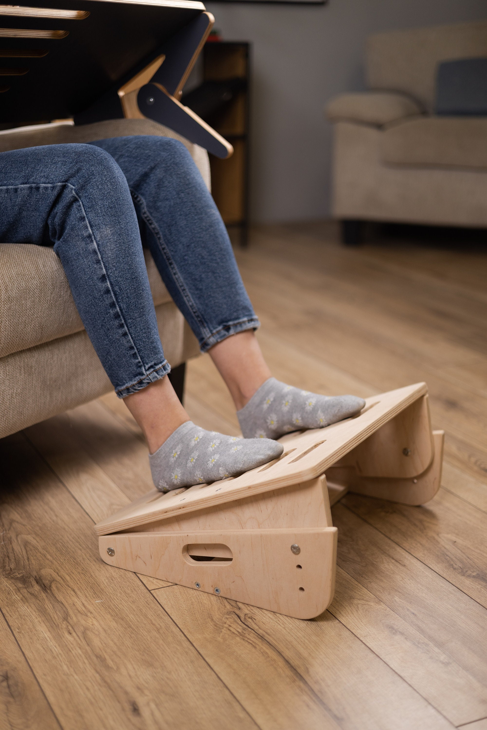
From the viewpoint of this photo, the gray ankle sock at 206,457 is six feet away.
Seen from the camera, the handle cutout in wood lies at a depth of six feet.
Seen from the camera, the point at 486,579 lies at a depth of six feet.
